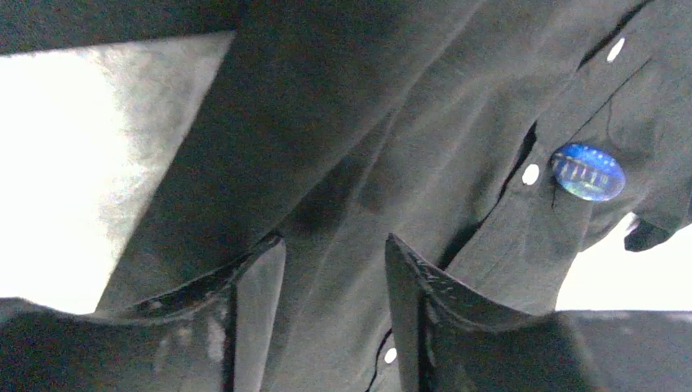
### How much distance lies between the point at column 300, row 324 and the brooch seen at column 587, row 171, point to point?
About 0.182 m apart.

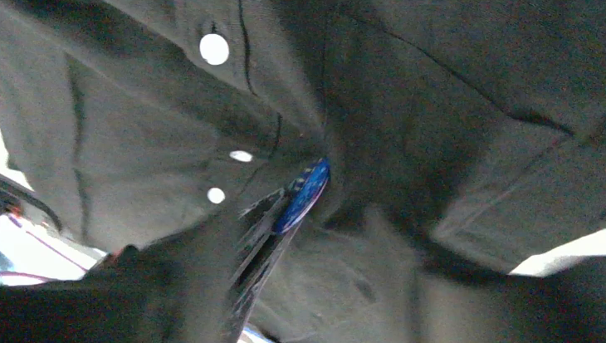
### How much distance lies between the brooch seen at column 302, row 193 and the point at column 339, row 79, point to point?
About 0.054 m apart.

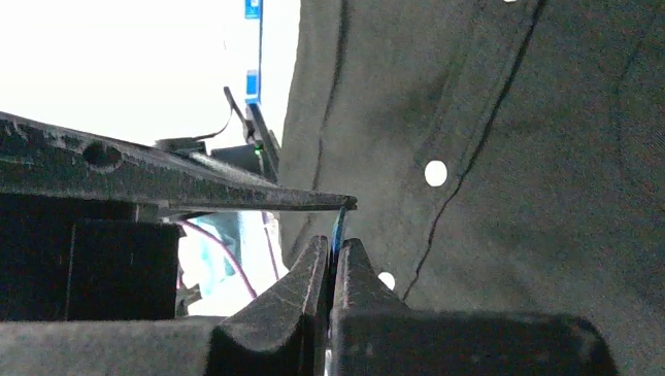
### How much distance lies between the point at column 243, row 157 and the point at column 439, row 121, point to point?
About 0.348 m apart.

